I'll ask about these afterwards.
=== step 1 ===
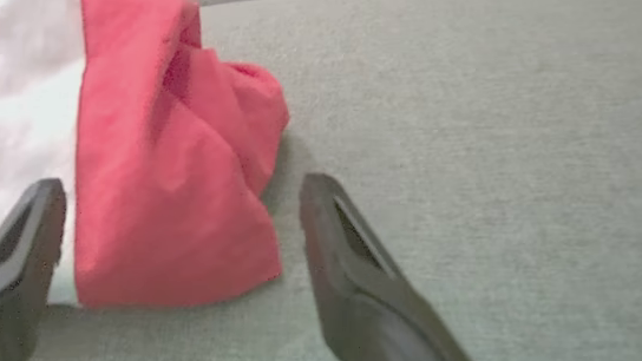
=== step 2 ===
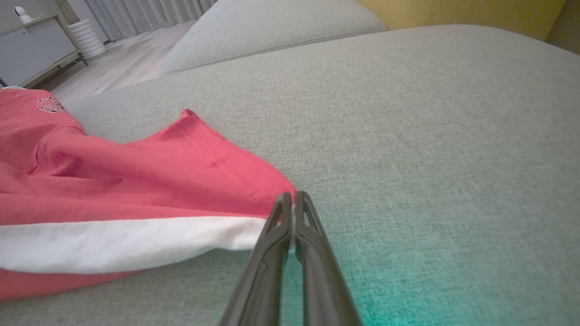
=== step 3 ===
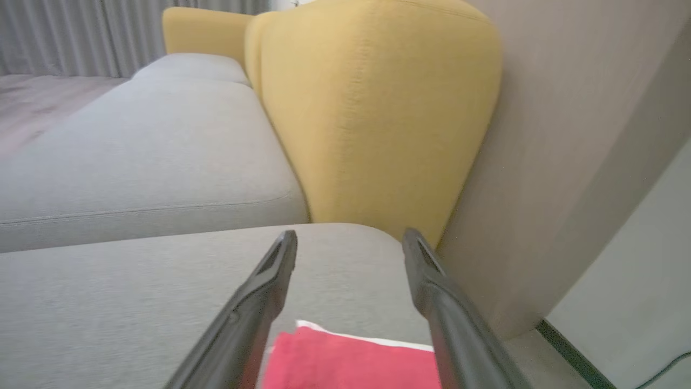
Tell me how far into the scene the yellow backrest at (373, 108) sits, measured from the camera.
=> 15.8 inches
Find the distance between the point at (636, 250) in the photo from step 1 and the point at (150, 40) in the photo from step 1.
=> 6.4 inches
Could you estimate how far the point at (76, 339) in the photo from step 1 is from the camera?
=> 7.0 inches
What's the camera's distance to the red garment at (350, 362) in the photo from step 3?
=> 8.2 inches
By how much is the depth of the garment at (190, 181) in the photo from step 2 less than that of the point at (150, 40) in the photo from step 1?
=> 2.3 inches
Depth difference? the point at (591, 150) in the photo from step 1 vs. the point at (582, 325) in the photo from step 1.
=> 2.2 inches
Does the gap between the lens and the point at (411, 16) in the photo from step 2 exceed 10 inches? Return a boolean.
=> true
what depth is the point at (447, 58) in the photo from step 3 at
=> 15.8 inches
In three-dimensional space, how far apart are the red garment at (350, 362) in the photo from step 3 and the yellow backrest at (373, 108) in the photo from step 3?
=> 13.4 inches
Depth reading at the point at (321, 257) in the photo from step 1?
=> 3.7 inches
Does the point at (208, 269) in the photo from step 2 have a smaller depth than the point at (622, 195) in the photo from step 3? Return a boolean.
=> true
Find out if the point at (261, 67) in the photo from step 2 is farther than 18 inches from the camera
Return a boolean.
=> false
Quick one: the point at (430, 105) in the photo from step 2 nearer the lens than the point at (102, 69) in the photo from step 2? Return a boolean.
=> true
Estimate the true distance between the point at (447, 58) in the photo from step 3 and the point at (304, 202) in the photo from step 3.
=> 13.5 inches
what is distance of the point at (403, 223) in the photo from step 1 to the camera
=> 8.4 inches
